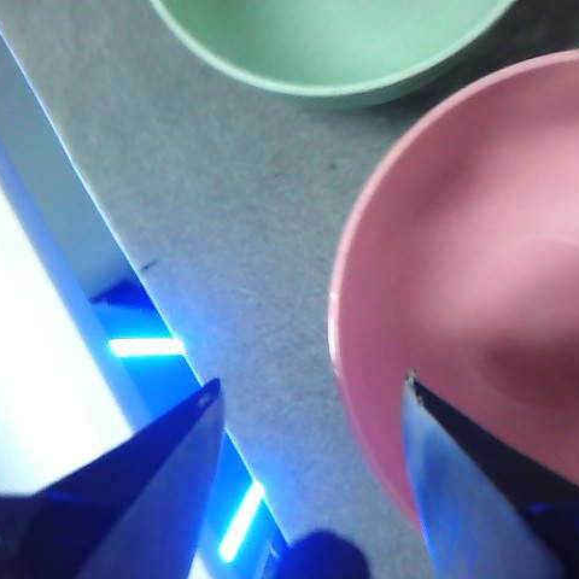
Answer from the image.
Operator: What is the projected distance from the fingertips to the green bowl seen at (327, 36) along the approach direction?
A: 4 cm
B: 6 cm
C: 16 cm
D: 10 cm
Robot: C
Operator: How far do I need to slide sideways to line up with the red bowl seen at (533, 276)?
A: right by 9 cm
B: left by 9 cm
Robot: A
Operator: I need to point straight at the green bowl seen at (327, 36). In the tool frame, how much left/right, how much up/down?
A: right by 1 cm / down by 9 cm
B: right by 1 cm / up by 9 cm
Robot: B
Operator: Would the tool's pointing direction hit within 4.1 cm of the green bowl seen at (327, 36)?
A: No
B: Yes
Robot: A
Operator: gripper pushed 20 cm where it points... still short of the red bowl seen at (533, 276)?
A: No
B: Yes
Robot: A
